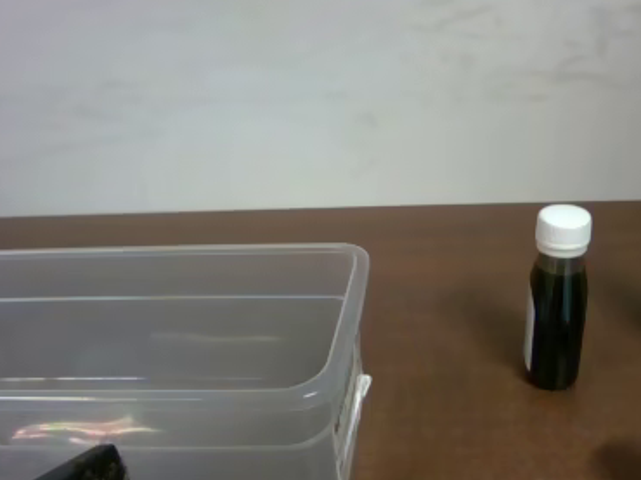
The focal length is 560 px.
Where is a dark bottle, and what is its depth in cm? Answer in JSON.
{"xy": [563, 231], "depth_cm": 30.8}
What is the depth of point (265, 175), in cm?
63.7
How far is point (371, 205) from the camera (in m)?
0.64
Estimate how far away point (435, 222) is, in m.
0.59
